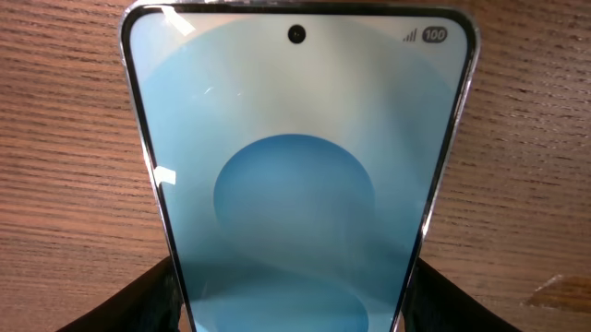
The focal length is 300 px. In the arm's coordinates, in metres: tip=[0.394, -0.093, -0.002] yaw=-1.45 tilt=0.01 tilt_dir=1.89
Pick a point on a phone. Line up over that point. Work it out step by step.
Phone: at (298, 96)
Where the gripper would land: (293, 272)
Offset right in the picture: about 0.001 m
Offset up in the picture: about 0.057 m
Picture right, in the arm's axes = (cos(yaw), sin(yaw)) = (cos(-1.45), sin(-1.45)) = (0.121, -0.993)
Picture up, in the arm's axes = (-sin(yaw), cos(yaw)) = (0.993, 0.121)
Move = offset right * picture right + offset up * picture up = 0.001 * (0.121, -0.993) + 0.057 * (0.993, 0.121) = (0.057, 0.006) m
Goal = tip + move = (0.394, -0.093) + (0.057, 0.006) = (0.451, -0.087) m
Length of the move = sqrt(0.057^2 + 0.006^2) = 0.057 m
Lined up to begin with (within 0.02 m)? 0.057 >= 0.02, so no
